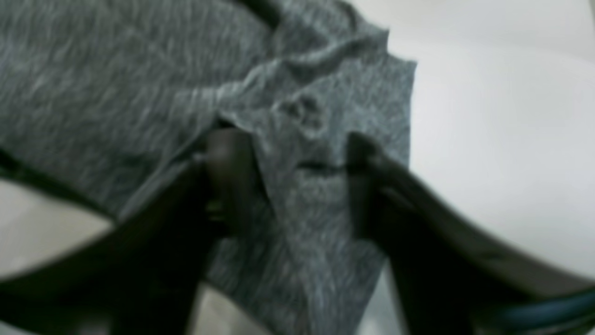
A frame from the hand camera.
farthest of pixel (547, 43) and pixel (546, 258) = Pixel (547, 43).
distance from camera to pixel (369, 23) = 16 centimeters.
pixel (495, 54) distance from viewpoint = 17 centimeters.
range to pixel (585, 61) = 19 centimeters.
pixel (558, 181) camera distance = 17 centimeters.
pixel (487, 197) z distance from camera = 16 centimeters.
